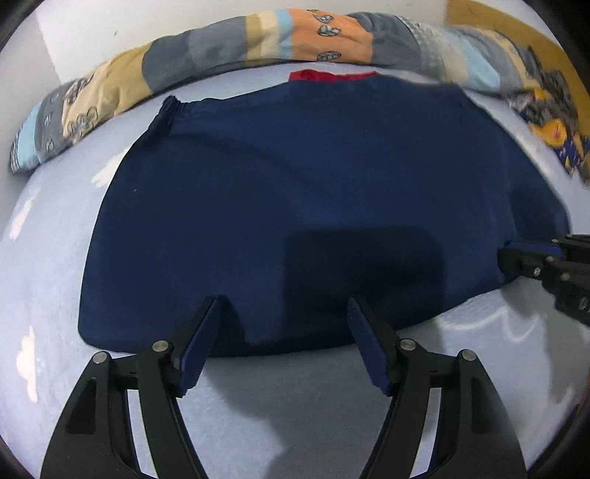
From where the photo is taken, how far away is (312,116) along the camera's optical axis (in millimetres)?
192

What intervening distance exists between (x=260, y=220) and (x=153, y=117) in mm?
336

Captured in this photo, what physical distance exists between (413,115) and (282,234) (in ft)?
0.66

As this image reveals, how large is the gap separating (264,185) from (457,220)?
5.44 inches

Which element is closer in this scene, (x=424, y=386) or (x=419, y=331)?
(x=424, y=386)

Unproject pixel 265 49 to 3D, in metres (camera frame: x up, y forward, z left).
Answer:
(0.375, 0.326, 0.035)

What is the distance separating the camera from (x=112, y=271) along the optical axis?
130 millimetres

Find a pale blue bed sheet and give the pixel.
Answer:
(48, 294)

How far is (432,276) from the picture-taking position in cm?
11.2

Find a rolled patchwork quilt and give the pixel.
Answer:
(295,40)

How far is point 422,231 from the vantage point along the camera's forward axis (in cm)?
12.1

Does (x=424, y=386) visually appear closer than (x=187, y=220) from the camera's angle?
Yes

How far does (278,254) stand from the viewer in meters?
0.13

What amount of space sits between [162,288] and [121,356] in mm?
60

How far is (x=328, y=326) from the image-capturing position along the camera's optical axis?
0.356ft

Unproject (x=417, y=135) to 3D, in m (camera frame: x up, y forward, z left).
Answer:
(0.097, 0.166, -0.124)

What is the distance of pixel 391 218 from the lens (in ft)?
0.42

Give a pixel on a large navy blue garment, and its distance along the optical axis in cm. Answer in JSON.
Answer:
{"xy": [295, 191], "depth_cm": 14.5}

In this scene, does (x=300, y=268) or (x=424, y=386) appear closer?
(x=424, y=386)

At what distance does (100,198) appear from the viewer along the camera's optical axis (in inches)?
8.11

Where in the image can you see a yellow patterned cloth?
(553, 133)
